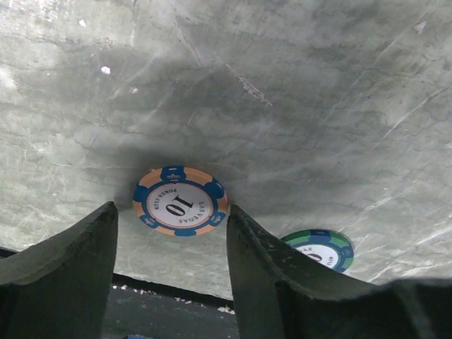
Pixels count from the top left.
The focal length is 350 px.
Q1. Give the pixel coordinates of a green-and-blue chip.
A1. 320,248

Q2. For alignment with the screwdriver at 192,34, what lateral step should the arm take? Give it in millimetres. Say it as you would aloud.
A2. no screwdriver visible

